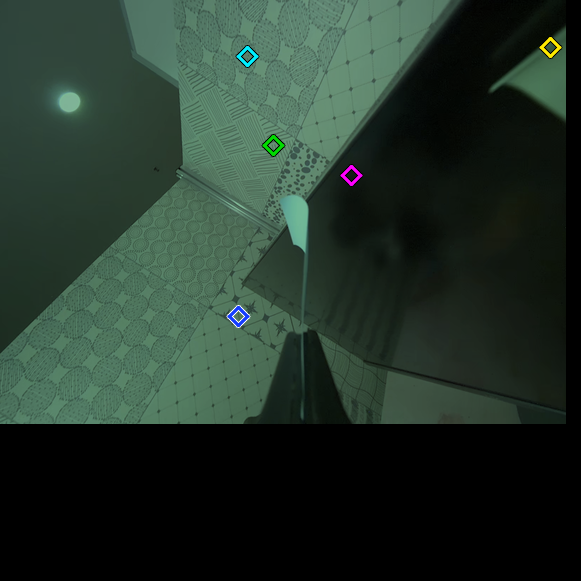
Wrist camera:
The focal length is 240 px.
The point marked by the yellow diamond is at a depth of 6.1 centimetres.
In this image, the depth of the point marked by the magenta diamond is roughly 13.6 centimetres.
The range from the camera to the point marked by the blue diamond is 74.3 centimetres.
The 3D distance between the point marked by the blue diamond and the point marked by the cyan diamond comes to 65.2 centimetres.
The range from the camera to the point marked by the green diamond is 63.9 centimetres.
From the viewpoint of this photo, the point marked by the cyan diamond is 49.8 centimetres away.
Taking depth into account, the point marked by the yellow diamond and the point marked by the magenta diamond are 8.6 centimetres apart.
